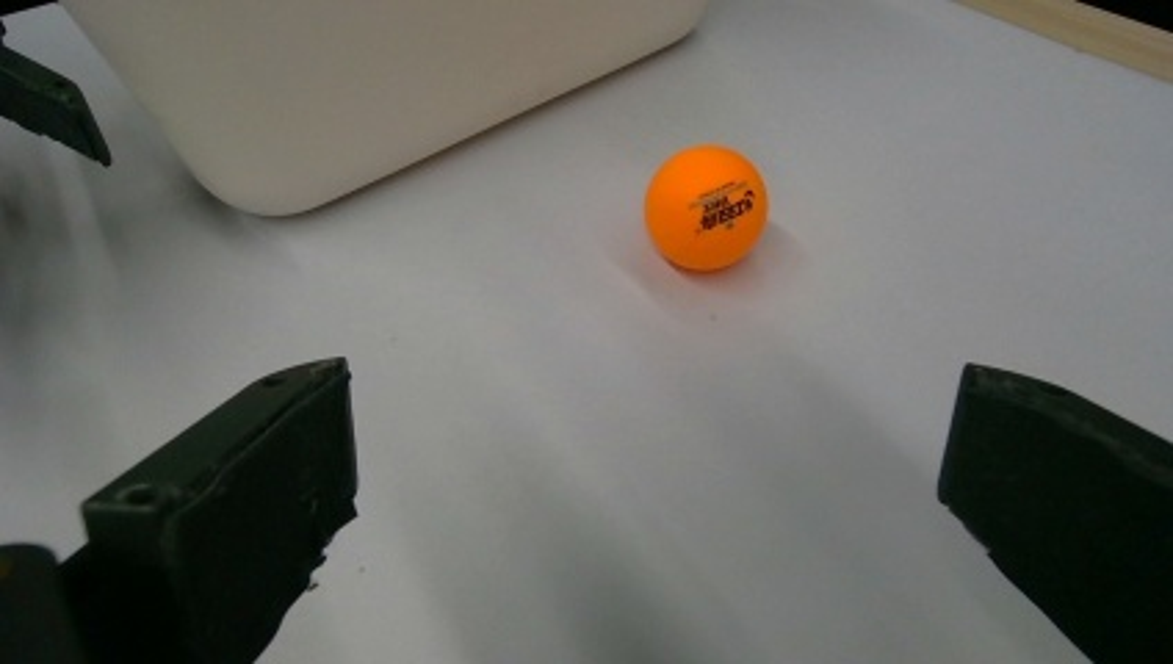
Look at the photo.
Estimate depth: the orange ball. Roughly is fine. Tell me briefly.

Estimated at 18 cm.

In the real world, how wide is the orange ball? Roughly is fine. Tell me briefly.

It measures about 4 cm.

